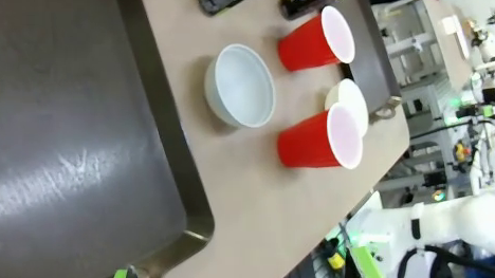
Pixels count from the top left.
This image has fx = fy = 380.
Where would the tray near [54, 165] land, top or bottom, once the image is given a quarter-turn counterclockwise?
Bottom.
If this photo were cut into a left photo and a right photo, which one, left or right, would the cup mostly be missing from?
Left.
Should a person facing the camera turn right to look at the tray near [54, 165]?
Yes.
